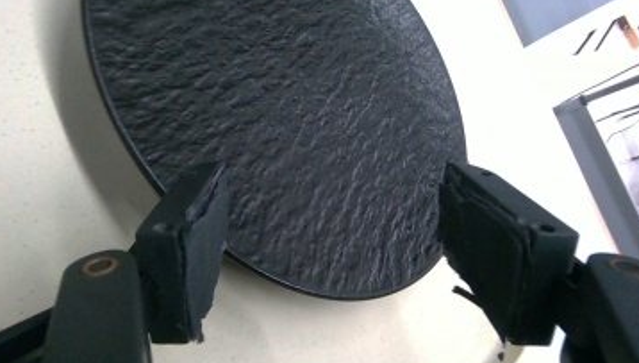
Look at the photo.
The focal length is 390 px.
Operator: How far off is the tray seen at (279, 120) from whoever took this picture? Reply in plain English.
Robot: Maybe 16.8 centimeters.
Operator: Nearer to camera: point (436, 290), or point (348, 240)? Reply in plain English.
Robot: That would be point (348, 240).
Operator: Who's closer to the camera, the plate seen at (281, 88) or point (141, 199)? Reply in plain English.
Robot: Point (141, 199), by the look of it.
